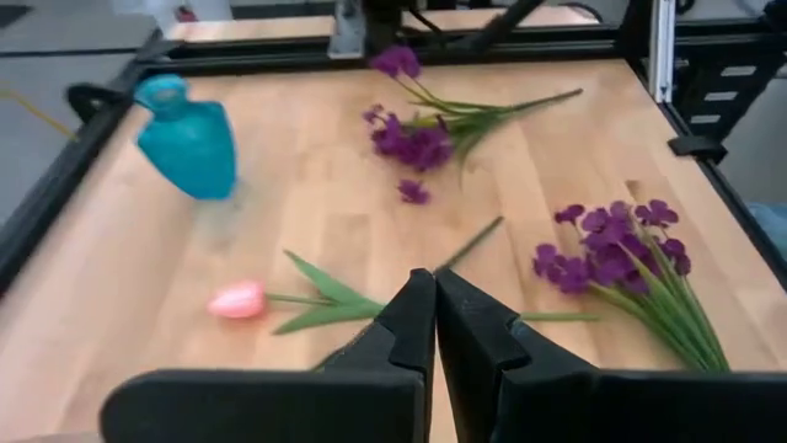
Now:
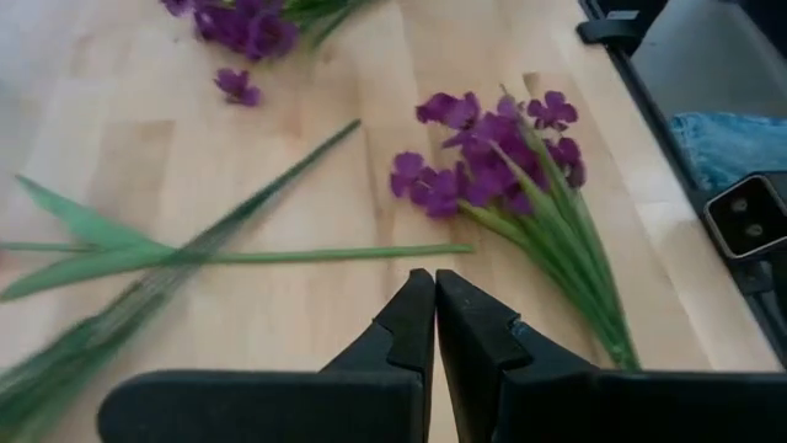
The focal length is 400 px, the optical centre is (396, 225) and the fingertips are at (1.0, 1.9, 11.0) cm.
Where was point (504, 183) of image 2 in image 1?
[626, 270]
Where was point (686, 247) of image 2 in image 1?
[784, 327]
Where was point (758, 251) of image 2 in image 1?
out of view
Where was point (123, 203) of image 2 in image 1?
[341, 272]
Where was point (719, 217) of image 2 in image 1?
out of view
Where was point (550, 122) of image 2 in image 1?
[655, 222]
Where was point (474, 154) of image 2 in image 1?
[600, 247]
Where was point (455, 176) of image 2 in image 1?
[586, 263]
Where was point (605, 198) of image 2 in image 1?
[707, 283]
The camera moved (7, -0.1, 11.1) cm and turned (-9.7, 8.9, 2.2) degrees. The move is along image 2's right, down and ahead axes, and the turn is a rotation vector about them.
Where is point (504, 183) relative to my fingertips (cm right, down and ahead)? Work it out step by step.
In image 1: (626, 270)
Lens distortion: small
Without the rotation = (626, 270) rotated by (9.7, -8.9, -2.2) degrees = (549, 194)
Parallax in x = 549 - 504 = 45 px
Pixels from centre = 549 - 396 = 153 px
Depth = (focal length * move right - pixels from centre * move ahead) / parallax = (400 * 7 - 153 * 11.1) / 45 = (2800 - 1698.3) / 45 = 1101.7 / 45 = 24.5 cm
Right of the camera = (x - centre x) * depth / focal length = (504 - 396) * 24.5 / 400 = 6.6 cm
Down from the camera = (y - centre y) * depth / focal length = (183 - 225) * 24.5 / 400 = -2.6 cm
From the fingertips = (right, down, depth) - fingertips = (6.6, -2.6, 24.5) - (1.0, 1.9, 11.0) = (5.6, -4.5, 13.5) cm
Is that point where the fingertips would close? no
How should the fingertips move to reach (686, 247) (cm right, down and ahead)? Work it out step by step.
In image 1: (784, 327)
Lens distortion: small, but there's too little parallax to triangulate reliably
Depth ≈ 27.2 cm
Right of the camera ≈ 20.0 cm
Down from the camera ≈ 1.6 cm
From the fingertips = (right, down, depth) - fingertips = (20.0, 1.6, 27.2) - (1.0, 1.9, 11.0) = (19.0, -0.3, 16.2) cm
Is that point where the fingertips would close? no
